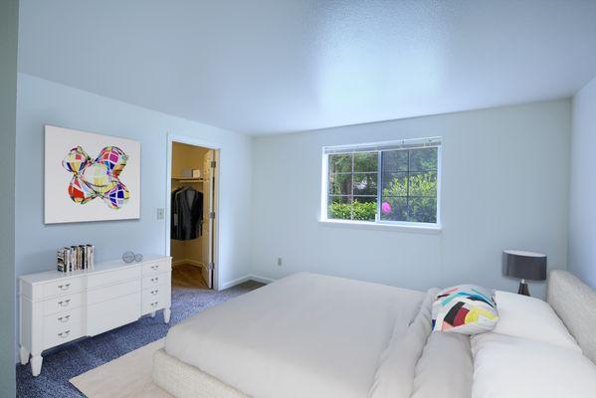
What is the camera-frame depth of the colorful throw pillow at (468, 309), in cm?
173.0
